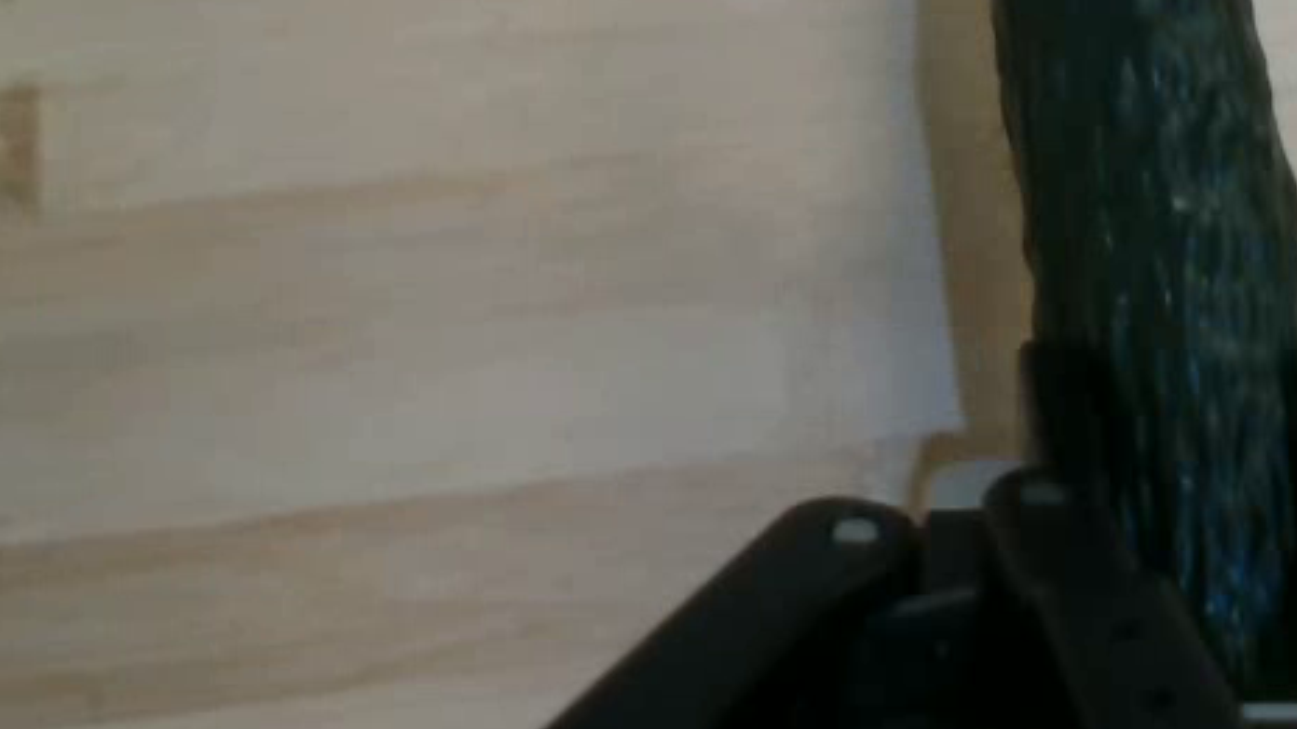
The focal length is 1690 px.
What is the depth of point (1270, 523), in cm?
16.3
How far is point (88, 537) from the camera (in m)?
0.237
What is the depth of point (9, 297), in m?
0.250
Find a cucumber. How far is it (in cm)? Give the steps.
Pixel: (1161, 205)
Edge pixels: (1005, 110), (1268, 77)
Apparent size = sqrt((1268 - 1005)^2 + (110 - 77)^2) = 265 px
True size: about 2.9 cm
Depth = focal length * true size / apparent size = 1690 * 2.9 / 265 = 18.5 cm
